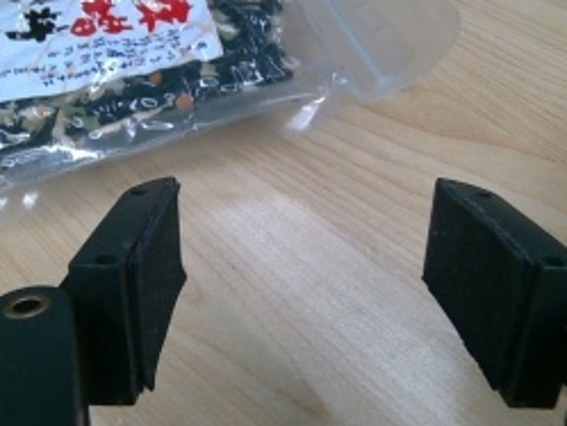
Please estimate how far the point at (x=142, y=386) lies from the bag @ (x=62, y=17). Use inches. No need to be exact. Approximately 7 in.
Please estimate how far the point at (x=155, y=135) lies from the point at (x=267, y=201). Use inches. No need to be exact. Approximately 2 in.
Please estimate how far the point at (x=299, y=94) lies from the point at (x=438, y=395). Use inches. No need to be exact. Approximately 5 in.
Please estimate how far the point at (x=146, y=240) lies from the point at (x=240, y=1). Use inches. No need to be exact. Approximately 6 in.
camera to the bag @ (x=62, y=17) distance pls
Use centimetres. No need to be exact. Approximately 19 cm.
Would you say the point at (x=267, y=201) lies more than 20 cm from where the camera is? No.
